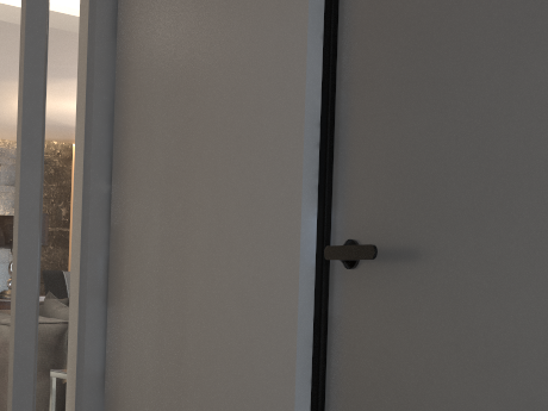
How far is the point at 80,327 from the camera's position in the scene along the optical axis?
303 cm

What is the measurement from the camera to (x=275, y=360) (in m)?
2.19

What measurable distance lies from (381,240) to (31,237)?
1.30 metres

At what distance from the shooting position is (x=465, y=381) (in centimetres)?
174

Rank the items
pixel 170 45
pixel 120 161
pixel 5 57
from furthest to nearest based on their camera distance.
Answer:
1. pixel 5 57
2. pixel 120 161
3. pixel 170 45

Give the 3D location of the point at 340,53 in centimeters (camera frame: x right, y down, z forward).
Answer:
(14, -31, 216)

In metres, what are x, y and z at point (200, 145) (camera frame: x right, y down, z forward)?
(-0.18, -0.14, 2.58)

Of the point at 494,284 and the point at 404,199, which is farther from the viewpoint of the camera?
the point at 404,199

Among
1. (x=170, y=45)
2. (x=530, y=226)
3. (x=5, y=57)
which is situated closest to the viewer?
(x=530, y=226)

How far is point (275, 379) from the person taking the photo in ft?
7.16

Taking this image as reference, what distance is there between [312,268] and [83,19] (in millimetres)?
1312

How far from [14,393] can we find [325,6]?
4.65 ft

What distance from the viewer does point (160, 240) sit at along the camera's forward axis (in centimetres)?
276

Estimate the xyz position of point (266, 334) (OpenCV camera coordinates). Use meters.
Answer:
(-0.02, 0.28, 2.23)

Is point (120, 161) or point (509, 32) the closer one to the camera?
point (509, 32)

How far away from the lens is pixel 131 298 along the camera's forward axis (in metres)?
2.91

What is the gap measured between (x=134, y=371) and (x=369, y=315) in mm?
1060

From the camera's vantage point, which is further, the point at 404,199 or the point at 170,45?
the point at 170,45

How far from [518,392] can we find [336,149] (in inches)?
27.9

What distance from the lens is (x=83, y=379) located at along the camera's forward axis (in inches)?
119

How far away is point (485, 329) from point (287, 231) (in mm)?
594

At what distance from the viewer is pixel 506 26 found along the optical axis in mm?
1723

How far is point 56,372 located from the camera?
117 inches
